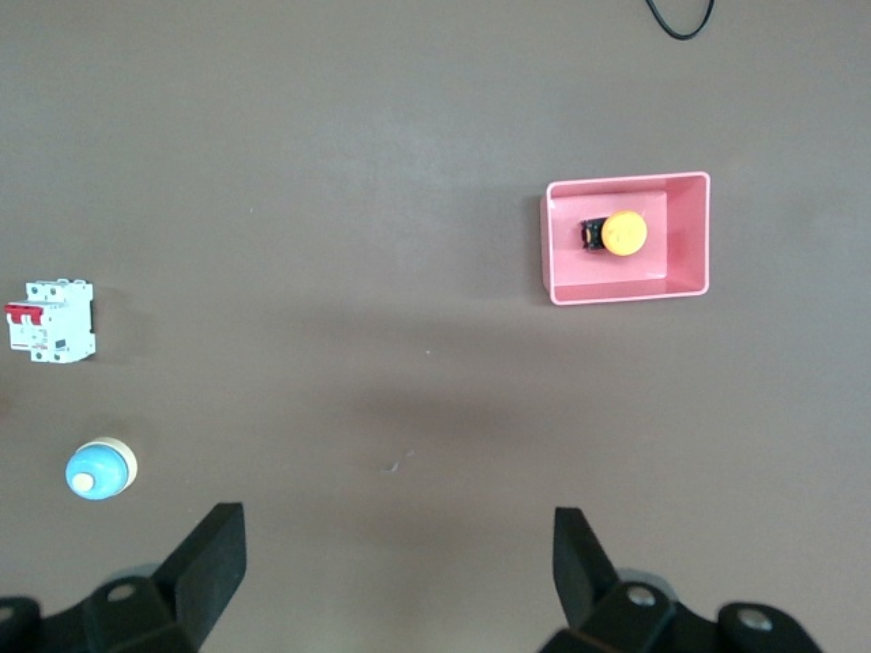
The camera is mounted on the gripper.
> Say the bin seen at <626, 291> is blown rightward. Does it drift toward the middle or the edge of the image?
the edge
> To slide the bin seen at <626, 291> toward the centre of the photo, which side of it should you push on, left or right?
right
